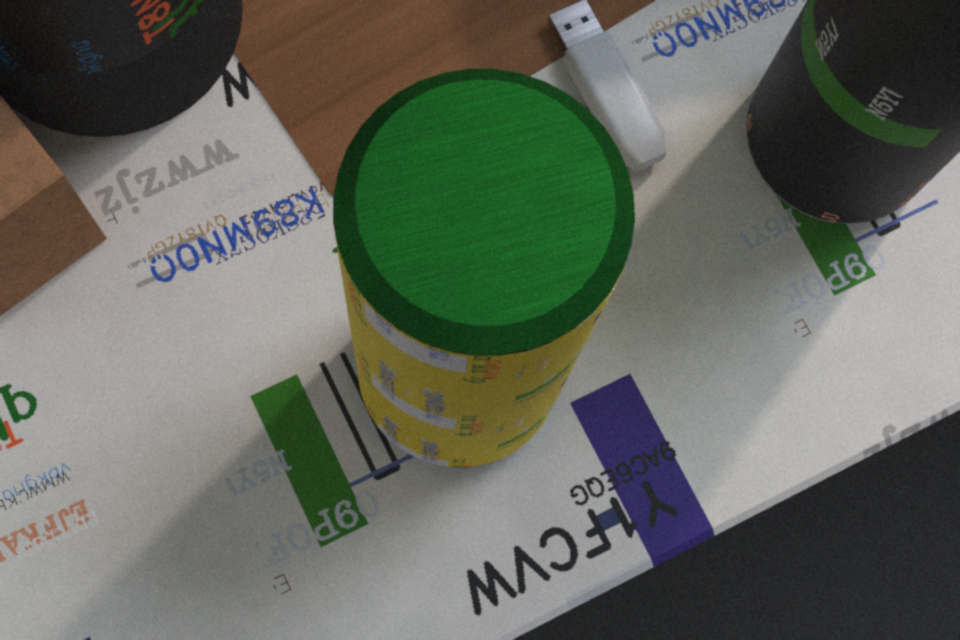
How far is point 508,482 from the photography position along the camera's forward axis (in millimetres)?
361

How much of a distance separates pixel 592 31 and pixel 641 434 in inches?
4.46

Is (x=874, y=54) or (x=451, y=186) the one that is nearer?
(x=451, y=186)

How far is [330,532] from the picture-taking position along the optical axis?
356 mm

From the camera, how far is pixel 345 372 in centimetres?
36.7

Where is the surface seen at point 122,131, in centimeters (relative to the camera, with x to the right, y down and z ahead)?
(-9.7, -5.1, 37.7)

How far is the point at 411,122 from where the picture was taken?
24.2cm

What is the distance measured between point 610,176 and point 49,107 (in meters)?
0.184

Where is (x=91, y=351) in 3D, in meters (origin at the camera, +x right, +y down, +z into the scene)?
(-0.102, 0.008, 0.365)

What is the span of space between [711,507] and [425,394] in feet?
0.382

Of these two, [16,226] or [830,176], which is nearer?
[16,226]

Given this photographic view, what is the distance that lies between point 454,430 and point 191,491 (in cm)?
8.7

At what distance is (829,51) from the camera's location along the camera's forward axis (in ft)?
1.032

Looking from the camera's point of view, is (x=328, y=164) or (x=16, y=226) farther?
(x=328, y=164)

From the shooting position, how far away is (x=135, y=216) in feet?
1.229

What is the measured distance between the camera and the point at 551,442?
0.365 m

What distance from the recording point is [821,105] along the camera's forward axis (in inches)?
13.01

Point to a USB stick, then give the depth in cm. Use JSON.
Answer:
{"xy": [609, 85], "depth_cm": 38.0}
